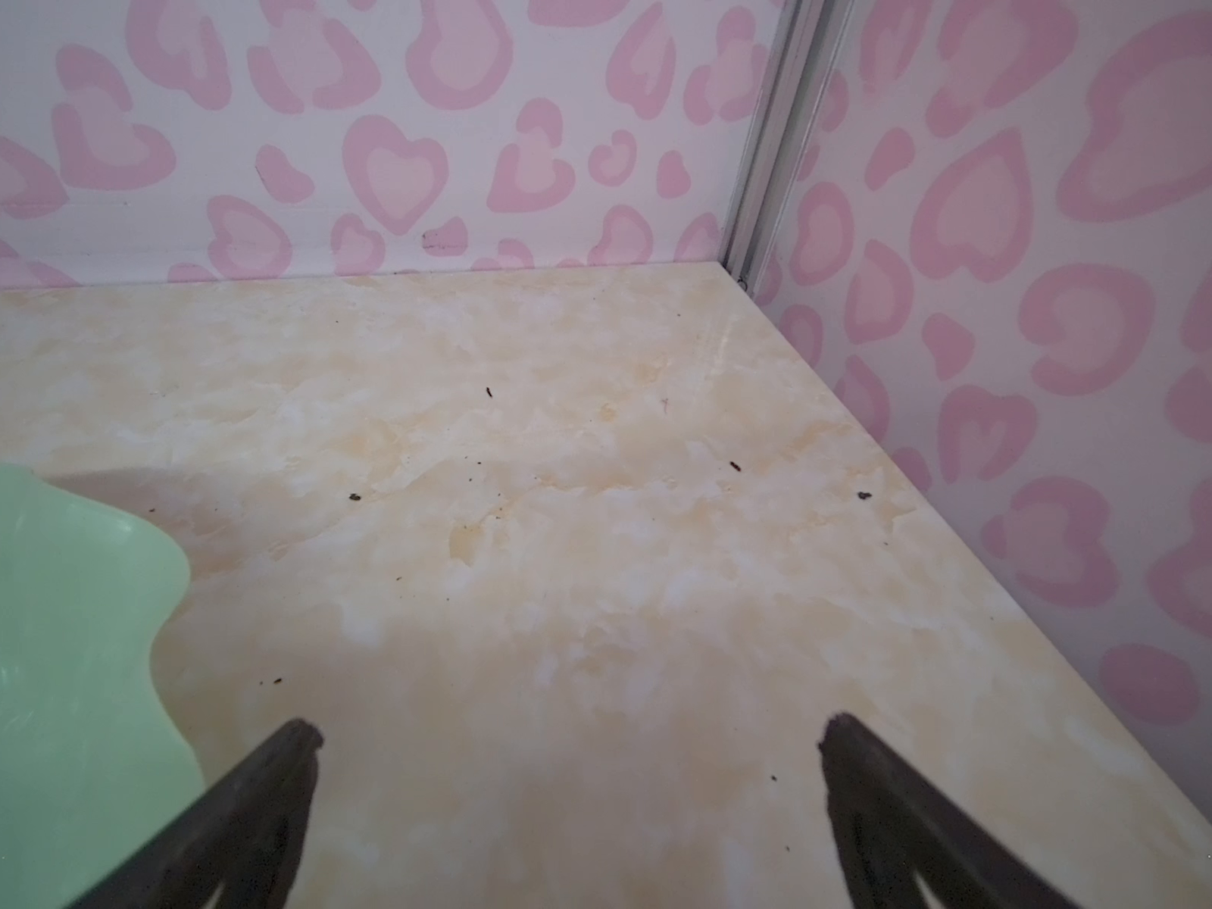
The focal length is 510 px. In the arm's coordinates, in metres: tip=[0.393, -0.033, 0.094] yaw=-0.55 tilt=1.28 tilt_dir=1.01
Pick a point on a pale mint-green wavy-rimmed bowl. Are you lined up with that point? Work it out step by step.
Pale mint-green wavy-rimmed bowl: at (23, 765)
Where the gripper would land, going straight down: (546, 856)
Offset right in the picture ≈ -0.160 m
Offset up in the picture ≈ 0.018 m
Picture right, in the arm's axes = (cos(yaw), sin(yaw)) = (cos(-0.55), sin(-0.55)) = (0.853, -0.523)
Picture up, in the arm's axes = (-sin(yaw), cos(yaw)) = (0.523, 0.853)
Move = offset right × picture right + offset up × picture up = -0.160 × (0.853, -0.523) + 0.018 × (0.523, 0.853) = (-0.127, 0.099) m
Target = tip + move = (0.393, -0.033) + (-0.127, 0.099) = (0.266, 0.066) m
Length of the move = √((-0.127)² + 0.099²) = 0.161 m
Lined up (within 0.02 m)? 0.161 ≥ 0.02, so no
